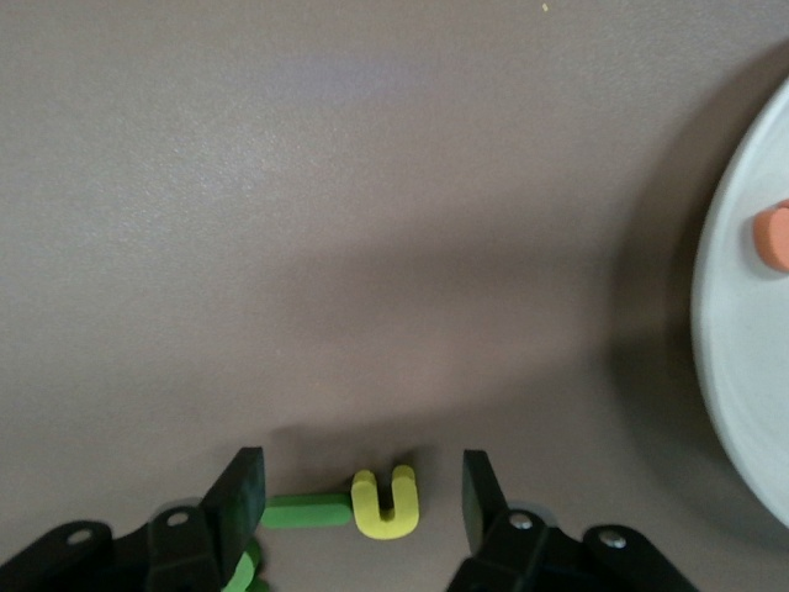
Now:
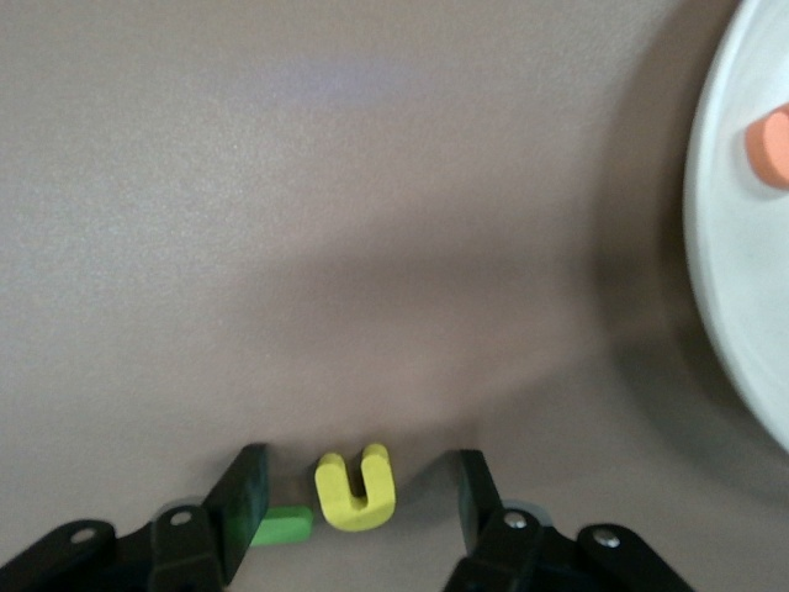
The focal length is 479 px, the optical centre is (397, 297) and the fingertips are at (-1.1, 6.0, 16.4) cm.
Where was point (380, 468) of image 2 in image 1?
[407, 488]
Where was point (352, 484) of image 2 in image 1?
[381, 497]
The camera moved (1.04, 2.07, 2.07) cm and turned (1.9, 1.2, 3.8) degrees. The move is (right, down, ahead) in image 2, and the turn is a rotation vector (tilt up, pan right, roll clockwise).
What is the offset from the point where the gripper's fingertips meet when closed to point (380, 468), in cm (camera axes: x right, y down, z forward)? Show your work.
In image 1: (407, 488)
Lens distortion: small
Corrected for the turn = (407, 488) rotated by (-1.9, -1.2, -3.8) degrees = (410, 506)
Disparity in y = 506 - 468 = 38 px
Pixels from centre = 506 - 297 = 209 px
Depth = (focal length × move down - pixels from centre × move ahead) / disparity = (479 × 2.07 - 209 × 2.07) / 38 = (991.53 - 432.63) / 38 = 558.9 / 38 = 14.7 cm
Right of the camera = (x - centre x) × depth / focal length = (380 - 397) × 14.7 / 479 = -0.5 cm
Down from the camera = (y - centre y) × depth / focal length = (468 - 297) × 14.7 / 479 = 5.2 cm
Offset = (right, down, depth) - fingertips = (-0.5, 5.2, 14.7) - (-1.1, 6.0, 16.4) = (0.6, -0.8, -1.7) cm
Between the fingers? yes
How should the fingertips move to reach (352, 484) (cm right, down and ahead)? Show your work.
In image 1: (381, 497)
Lens distortion: small
Corrected for the turn = (381, 497) rotated by (-1.9, -1.2, -3.8) degrees = (385, 517)
Disparity in x = 385 - 352 = 33 px
Pixels from centre = 385 - 397 = -12 px
Depth = (focal length × move right - pixels from centre × move ahead) / disparity = (479 × 1.04 - (-12) × 2.07) / 33 = (498.16 - (-24.84)) / 33 = 523 / 33 = 15.8 cm
Right of the camera = (x - centre x) × depth / focal length = (352 - 397) × 15.8 / 479 = -1.5 cm
Down from the camera = (y - centre y) × depth / focal length = (484 - 297) × 15.8 / 479 = 6.2 cm
Offset = (right, down, depth) - fingertips = (-1.5, 6.2, 15.8) - (-1.1, 6.0, 16.4) = (-0.4, 0.2, -0.6) cm
Between the fingers? yes
